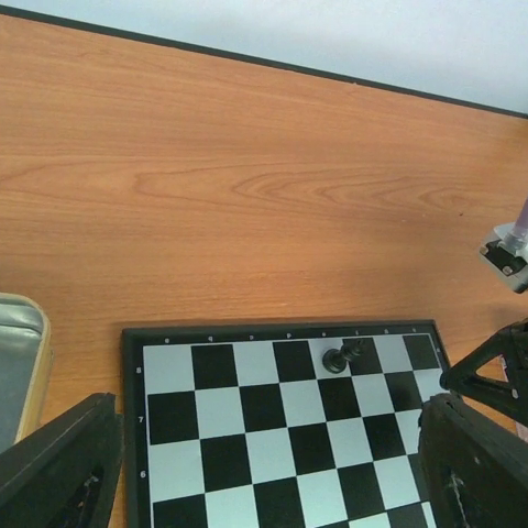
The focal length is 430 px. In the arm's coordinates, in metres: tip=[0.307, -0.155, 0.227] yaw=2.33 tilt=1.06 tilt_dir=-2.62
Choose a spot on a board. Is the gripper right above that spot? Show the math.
Board: pixel (281, 441)
Going straight down, the gripper lands at: (145, 496)
Error right in the image: about 0.086 m
Error up in the image: about 0.037 m
Image right, in the arm's axes = (cos(yaw), sin(yaw)) = (cos(2.33), sin(2.33)) = (-0.688, 0.725)
Image up, in the arm's axes = (-sin(yaw), cos(yaw)) = (-0.725, -0.688)
Move = error right * image right + error up * image up = 0.086 * (-0.688, 0.725) + 0.037 * (-0.725, -0.688) = (-0.086, 0.037) m
Goal = tip + move = (0.307, -0.155) + (-0.086, 0.037) = (0.221, -0.118) m
Distance to move = sqrt((-0.086)^2 + 0.037^2) = 0.094 m
Lined up (within 0.02 m)? 0.094 >= 0.02, so no
